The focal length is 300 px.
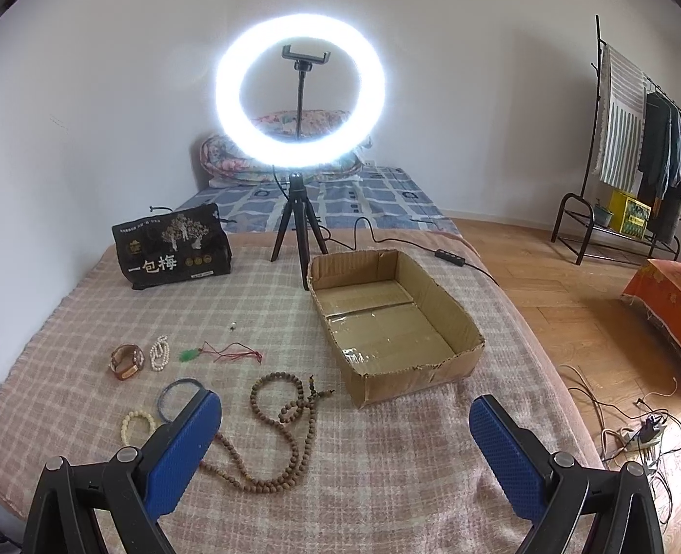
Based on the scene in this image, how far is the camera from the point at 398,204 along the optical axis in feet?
3.389

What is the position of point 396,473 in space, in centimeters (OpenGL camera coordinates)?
(5.6, -19.1, -24.5)

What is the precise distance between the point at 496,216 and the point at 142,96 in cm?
208.6

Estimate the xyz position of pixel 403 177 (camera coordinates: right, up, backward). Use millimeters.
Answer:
(312, 497, -1419)

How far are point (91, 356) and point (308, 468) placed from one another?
40.0cm

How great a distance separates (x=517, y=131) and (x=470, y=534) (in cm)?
206.7

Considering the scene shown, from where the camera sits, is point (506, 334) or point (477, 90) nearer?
point (506, 334)

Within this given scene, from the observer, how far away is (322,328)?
43.4cm

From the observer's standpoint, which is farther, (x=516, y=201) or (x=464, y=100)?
(x=516, y=201)

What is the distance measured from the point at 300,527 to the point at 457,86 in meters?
1.974

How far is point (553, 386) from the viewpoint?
320 mm

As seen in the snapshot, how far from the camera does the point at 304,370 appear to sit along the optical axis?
362 mm

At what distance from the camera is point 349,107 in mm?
1516

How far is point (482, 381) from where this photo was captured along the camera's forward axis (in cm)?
34.3

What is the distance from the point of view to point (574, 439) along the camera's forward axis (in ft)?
0.807

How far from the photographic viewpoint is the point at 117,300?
1.597 ft

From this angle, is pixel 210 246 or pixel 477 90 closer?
pixel 210 246

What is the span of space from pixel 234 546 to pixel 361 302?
0.384m

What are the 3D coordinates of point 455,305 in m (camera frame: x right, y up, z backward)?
(0.156, -0.036, -0.386)

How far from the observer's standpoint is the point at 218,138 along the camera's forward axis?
112.2 cm

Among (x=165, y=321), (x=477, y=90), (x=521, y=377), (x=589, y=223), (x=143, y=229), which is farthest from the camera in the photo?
(x=477, y=90)

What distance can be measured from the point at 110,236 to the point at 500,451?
0.953 m

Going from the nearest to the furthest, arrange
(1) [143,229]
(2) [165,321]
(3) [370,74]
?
(3) [370,74], (2) [165,321], (1) [143,229]
